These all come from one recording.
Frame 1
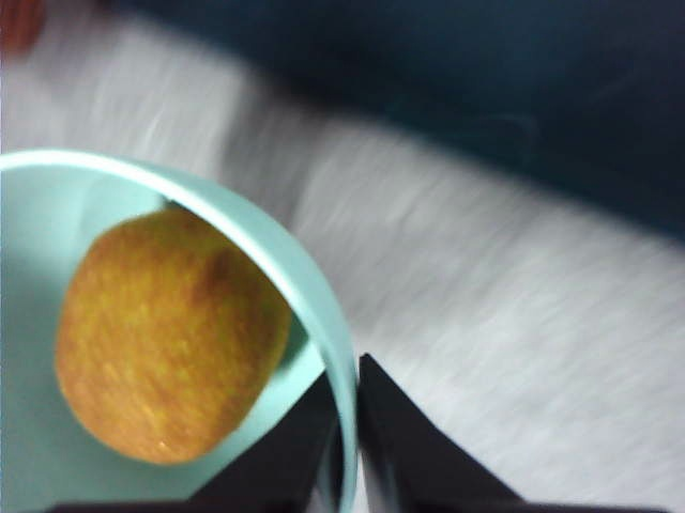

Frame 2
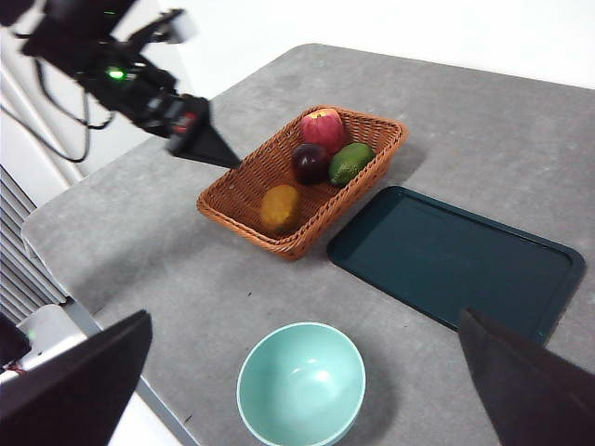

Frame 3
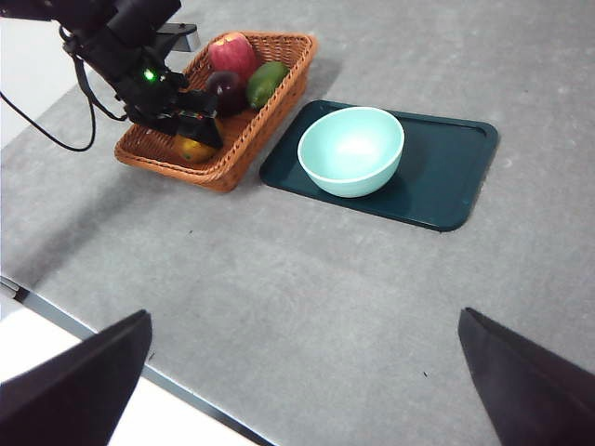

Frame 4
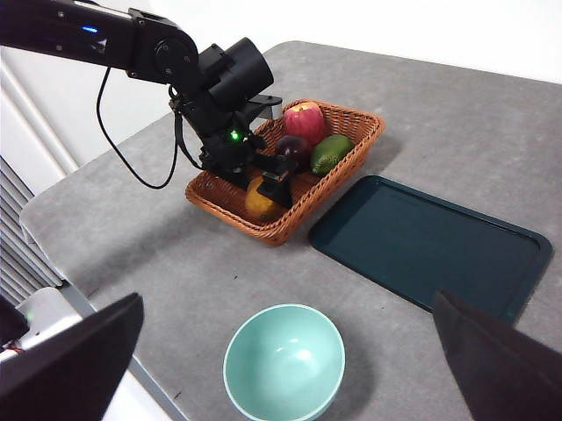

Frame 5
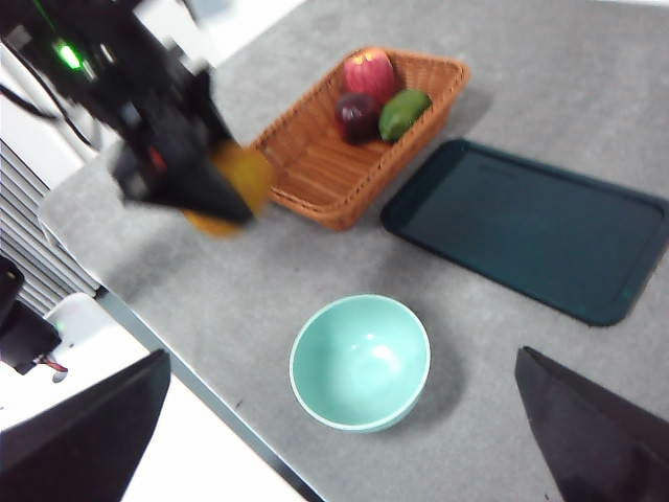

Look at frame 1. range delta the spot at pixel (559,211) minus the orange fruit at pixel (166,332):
53mm.
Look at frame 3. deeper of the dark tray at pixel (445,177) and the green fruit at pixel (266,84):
The green fruit.
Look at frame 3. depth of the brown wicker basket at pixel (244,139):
516mm.
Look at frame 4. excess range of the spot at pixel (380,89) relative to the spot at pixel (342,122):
137mm.
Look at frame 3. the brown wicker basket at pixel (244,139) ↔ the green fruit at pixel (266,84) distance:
112mm.
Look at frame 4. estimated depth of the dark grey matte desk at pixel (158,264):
583mm.
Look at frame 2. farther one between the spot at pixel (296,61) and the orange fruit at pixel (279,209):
The spot at pixel (296,61).
